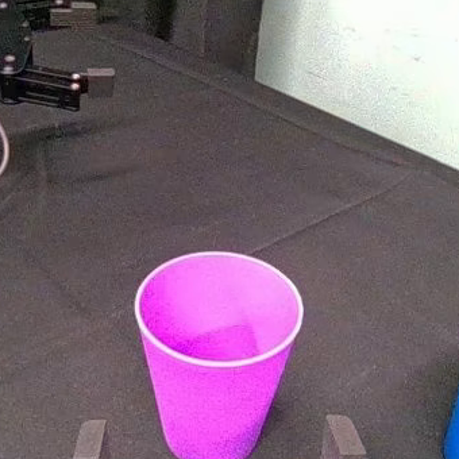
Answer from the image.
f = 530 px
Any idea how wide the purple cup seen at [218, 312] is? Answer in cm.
5.5 cm
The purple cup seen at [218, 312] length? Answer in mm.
90 mm
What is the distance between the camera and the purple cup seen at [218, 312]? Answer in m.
0.243 m
